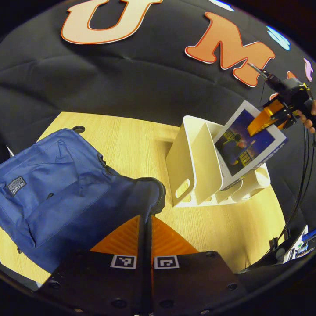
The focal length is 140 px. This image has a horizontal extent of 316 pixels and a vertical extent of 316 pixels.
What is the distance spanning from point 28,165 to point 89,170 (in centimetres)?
15.5

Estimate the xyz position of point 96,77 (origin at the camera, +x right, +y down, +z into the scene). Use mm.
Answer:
(-220, -351, 414)

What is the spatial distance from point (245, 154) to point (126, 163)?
14.39 inches

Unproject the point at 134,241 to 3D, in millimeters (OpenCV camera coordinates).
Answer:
(-16, 74, 91)

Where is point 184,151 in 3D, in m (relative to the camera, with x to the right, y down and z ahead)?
(0.072, -0.021, 0.381)

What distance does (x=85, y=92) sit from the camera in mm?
462

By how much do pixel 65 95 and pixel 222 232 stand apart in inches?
33.01

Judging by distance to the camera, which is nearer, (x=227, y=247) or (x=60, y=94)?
(x=227, y=247)

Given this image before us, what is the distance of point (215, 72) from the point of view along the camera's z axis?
0.417 metres

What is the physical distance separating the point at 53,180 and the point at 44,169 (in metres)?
0.038

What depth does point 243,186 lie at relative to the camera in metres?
0.416

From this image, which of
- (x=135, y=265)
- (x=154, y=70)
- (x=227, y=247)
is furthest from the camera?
(x=154, y=70)

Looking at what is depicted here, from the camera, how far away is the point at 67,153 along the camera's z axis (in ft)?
0.946

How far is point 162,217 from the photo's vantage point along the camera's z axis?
0.351 metres

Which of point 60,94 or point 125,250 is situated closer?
point 125,250

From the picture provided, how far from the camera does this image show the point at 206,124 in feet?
1.415

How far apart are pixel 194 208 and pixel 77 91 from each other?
2.180 ft

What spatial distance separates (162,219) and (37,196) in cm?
31.4

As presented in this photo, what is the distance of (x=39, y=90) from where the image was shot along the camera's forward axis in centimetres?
35.9

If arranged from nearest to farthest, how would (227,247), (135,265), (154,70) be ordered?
(135,265), (227,247), (154,70)

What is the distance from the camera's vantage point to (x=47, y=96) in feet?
1.337

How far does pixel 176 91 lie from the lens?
50.9cm

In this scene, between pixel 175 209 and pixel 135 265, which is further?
pixel 175 209
